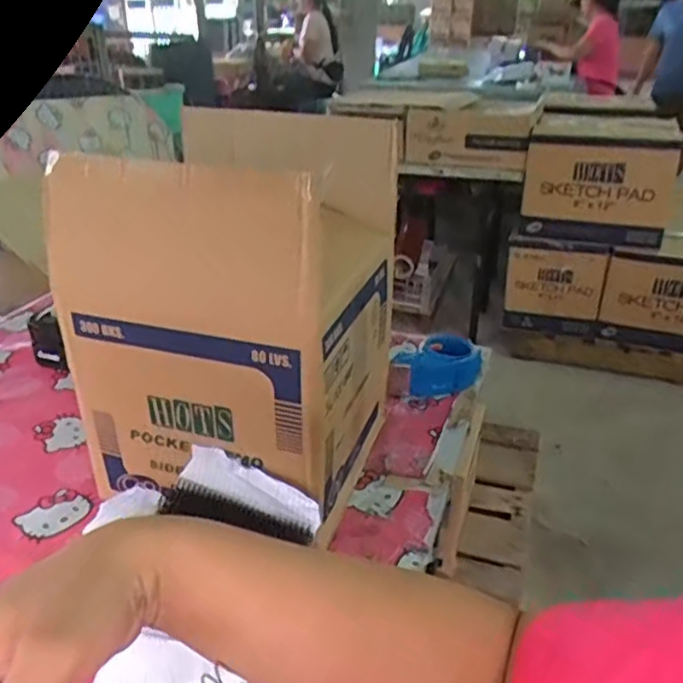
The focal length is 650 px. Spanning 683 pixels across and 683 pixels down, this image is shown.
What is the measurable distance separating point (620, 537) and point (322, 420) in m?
1.532

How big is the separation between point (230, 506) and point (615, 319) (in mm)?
1867

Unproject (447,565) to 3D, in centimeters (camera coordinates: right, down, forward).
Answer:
(24.1, 50.8, 146.8)

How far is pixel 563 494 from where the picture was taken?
1911 millimetres

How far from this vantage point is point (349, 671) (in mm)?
316

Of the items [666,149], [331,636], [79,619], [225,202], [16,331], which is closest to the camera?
[79,619]

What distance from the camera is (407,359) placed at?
1.008 meters

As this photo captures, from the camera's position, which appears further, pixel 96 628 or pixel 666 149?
pixel 666 149

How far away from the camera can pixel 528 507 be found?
1673mm

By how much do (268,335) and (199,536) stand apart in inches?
12.81

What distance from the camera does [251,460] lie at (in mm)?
688

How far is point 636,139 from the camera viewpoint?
2.001 metres

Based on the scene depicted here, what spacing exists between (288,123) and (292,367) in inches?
14.37

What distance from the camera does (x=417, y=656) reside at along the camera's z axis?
12.31 inches

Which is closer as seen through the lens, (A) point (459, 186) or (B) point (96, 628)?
(B) point (96, 628)

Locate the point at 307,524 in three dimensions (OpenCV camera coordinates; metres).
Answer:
(-0.036, 0.193, 0.682)

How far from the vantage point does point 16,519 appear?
2.586 ft

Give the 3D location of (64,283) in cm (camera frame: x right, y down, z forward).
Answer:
(-28.3, -6.0, 66.1)

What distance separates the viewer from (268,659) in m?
0.317

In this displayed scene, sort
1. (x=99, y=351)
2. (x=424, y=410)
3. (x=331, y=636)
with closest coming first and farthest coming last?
(x=331, y=636) < (x=99, y=351) < (x=424, y=410)

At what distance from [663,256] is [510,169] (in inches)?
23.90

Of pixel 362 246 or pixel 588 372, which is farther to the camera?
pixel 588 372

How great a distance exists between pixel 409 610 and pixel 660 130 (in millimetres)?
2128
